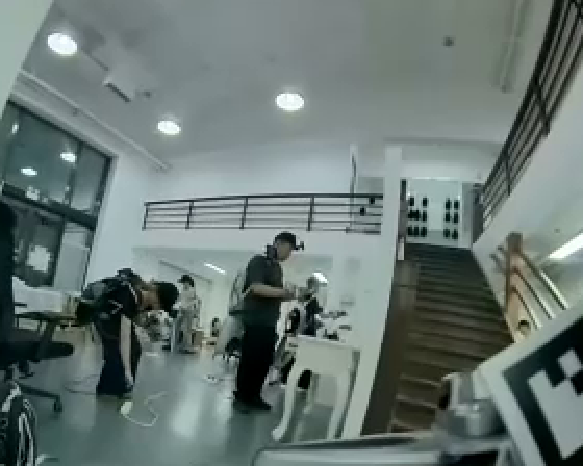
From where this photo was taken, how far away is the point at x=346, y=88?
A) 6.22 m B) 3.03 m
A
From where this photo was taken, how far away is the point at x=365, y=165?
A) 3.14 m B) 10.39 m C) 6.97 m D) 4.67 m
C
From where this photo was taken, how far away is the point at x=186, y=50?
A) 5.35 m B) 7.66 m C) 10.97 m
A
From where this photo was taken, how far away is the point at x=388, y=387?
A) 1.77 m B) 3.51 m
A
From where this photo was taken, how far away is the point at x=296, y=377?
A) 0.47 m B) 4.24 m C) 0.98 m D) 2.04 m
D
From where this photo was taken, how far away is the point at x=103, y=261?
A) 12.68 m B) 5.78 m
B
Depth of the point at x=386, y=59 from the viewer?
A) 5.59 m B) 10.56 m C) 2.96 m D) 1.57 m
A
